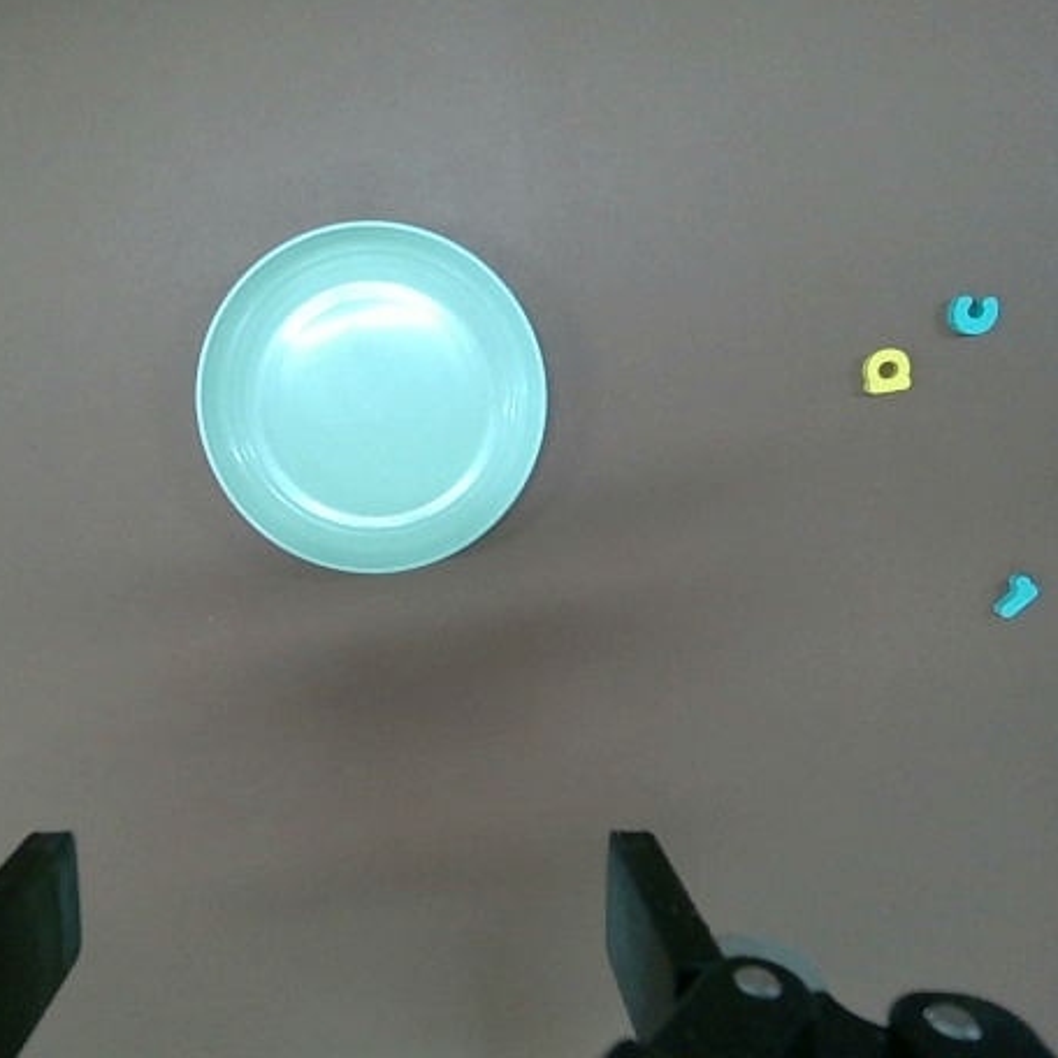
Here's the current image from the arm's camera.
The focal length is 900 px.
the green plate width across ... 20 cm
